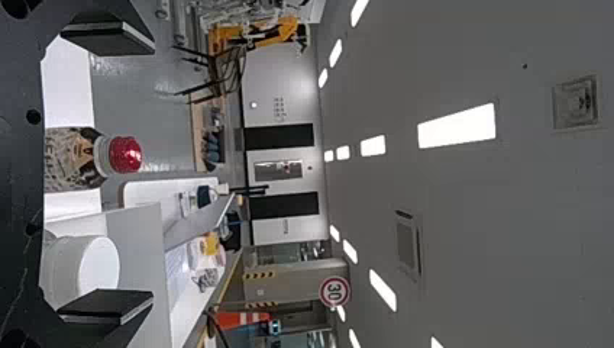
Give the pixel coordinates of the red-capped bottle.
<70, 158>
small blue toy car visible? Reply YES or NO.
NO.
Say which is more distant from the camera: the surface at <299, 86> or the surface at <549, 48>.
The surface at <299, 86>.
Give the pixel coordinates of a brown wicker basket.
Brown wicker basket not visible.
